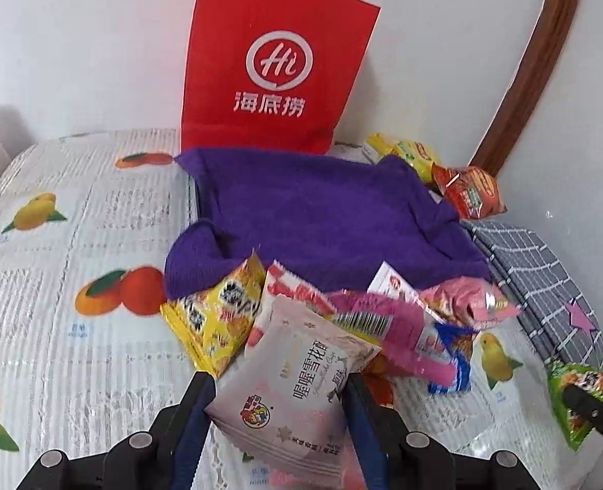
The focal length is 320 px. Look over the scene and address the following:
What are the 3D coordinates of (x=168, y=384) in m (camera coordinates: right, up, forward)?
(-0.091, -0.093, 0.186)

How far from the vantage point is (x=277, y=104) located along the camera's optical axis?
0.405 metres

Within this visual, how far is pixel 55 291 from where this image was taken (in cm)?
21.0

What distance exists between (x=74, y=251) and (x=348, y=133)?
0.527 metres

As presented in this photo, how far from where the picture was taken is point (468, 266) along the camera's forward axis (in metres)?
0.338

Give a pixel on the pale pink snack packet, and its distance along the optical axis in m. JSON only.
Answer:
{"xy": [293, 394], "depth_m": 0.099}

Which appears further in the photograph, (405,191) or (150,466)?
(405,191)

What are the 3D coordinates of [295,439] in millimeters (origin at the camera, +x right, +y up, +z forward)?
(-1, -65, 92)

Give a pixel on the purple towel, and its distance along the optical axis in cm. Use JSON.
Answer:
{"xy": [324, 215], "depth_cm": 38.0}

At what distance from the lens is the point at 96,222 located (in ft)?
0.917

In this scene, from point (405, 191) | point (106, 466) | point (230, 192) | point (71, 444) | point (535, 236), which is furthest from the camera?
point (535, 236)

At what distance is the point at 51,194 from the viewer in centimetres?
29.2

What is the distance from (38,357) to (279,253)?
236 mm

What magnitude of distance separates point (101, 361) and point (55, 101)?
1.511ft

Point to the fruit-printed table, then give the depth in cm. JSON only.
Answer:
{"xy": [43, 302], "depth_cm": 19.8}

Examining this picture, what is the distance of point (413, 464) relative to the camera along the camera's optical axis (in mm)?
60

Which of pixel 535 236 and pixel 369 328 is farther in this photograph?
pixel 535 236

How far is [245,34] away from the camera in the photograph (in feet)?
1.040

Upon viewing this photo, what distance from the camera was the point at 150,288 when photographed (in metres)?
0.240

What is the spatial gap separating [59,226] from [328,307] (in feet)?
0.939
